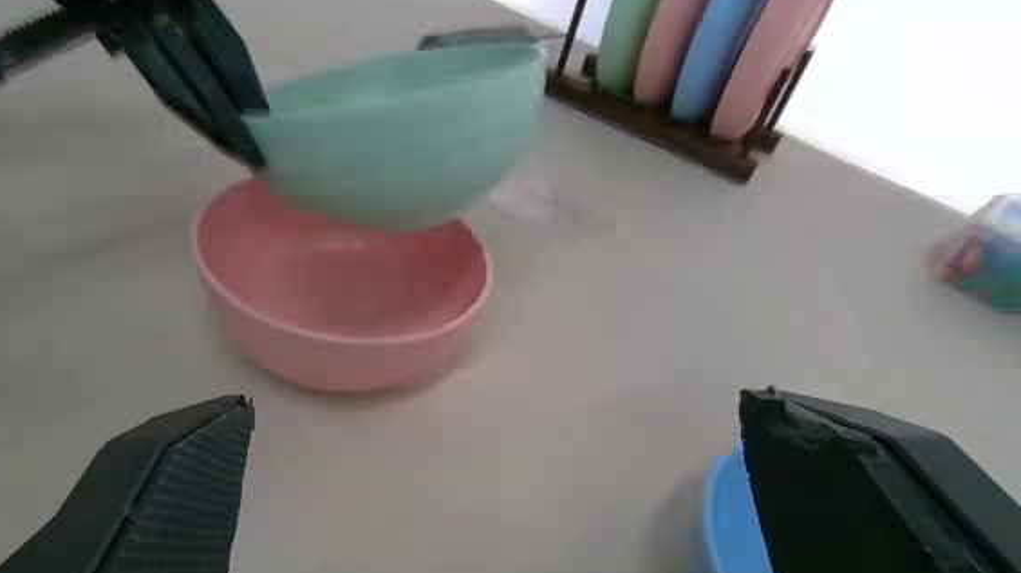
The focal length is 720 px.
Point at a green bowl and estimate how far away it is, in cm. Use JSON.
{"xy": [393, 141], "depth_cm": 24.8}
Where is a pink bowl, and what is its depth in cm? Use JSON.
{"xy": [337, 304], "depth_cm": 35.6}
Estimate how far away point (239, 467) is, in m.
0.10
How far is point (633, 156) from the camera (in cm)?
59.7
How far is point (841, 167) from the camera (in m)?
0.67
